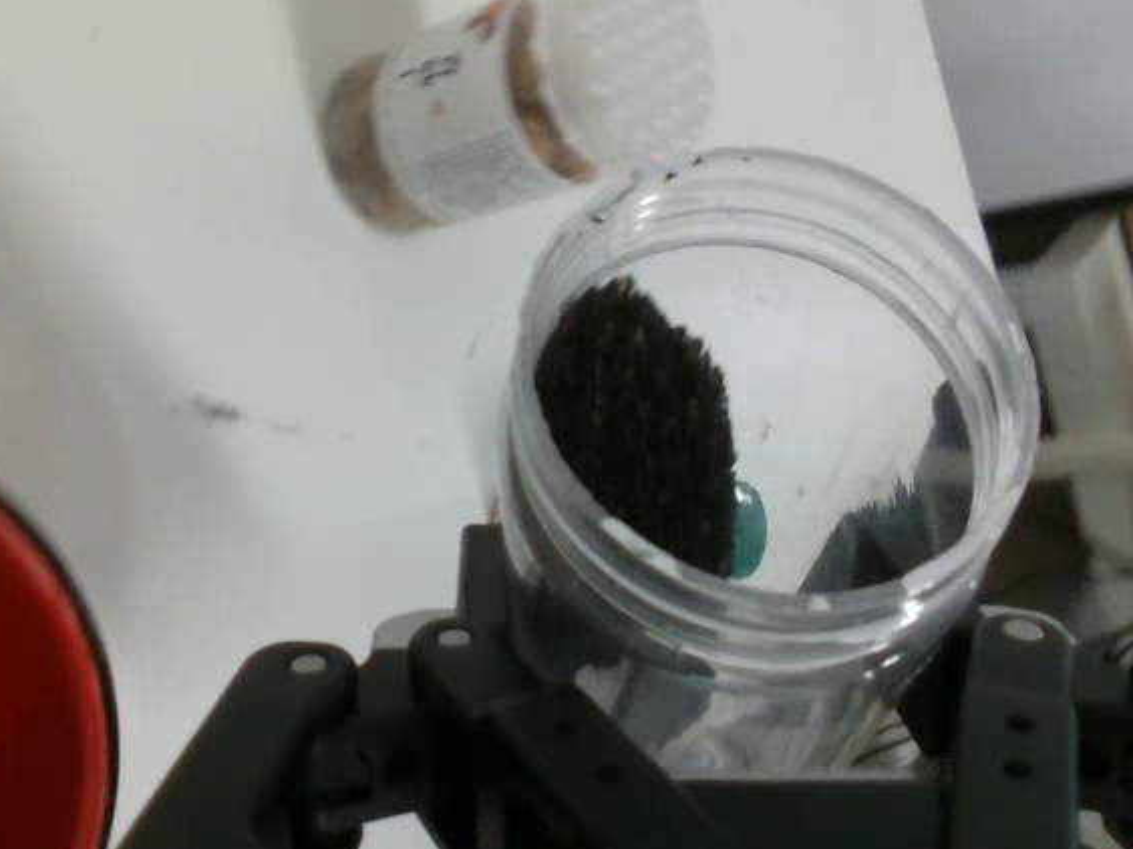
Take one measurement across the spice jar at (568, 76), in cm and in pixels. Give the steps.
Actual span ≈ 13.1 cm
Edges: (327, 149), (705, 35)
Span in the image = √((705 - 327)² + (149 - 35)²) = 395 px
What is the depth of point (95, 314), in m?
0.361
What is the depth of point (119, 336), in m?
0.367
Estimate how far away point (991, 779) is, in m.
0.112
